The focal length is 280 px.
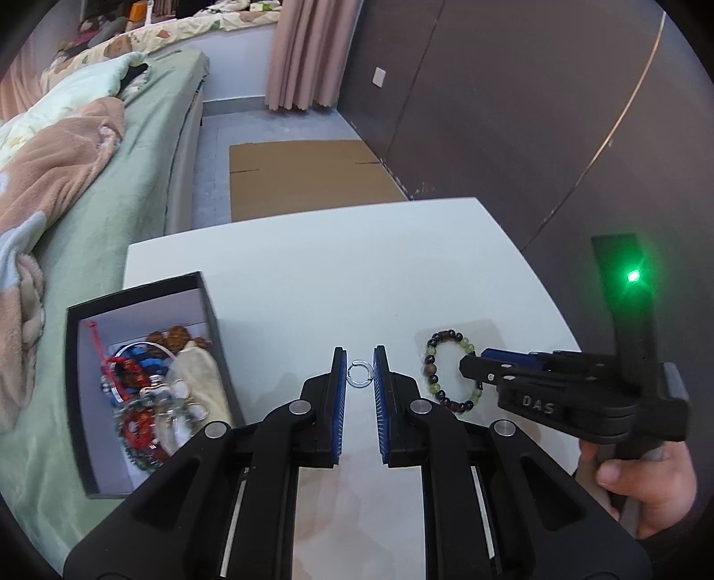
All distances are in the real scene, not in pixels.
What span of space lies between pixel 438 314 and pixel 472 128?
2.450 feet

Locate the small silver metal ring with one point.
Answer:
[359,373]

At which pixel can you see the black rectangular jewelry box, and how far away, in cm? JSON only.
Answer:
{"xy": [211, 322], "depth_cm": 13.6}

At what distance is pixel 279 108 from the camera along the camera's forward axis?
1.34 metres

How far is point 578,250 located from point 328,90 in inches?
58.64

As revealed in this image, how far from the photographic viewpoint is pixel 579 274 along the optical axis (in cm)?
50.4

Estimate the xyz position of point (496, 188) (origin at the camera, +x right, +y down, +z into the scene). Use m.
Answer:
(0.403, -0.285, 0.687)

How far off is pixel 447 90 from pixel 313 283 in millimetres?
901

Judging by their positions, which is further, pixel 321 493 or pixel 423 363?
pixel 423 363

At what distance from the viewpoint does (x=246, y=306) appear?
0.655 ft

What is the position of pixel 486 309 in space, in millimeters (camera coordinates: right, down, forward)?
(129, 23, 253)

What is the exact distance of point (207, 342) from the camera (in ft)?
0.53

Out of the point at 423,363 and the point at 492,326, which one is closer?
the point at 423,363

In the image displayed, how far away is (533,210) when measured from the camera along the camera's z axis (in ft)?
1.95

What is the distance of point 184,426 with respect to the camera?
4.47 inches

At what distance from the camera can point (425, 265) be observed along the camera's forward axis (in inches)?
10.55

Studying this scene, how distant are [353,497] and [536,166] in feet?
2.50

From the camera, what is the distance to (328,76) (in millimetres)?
1208
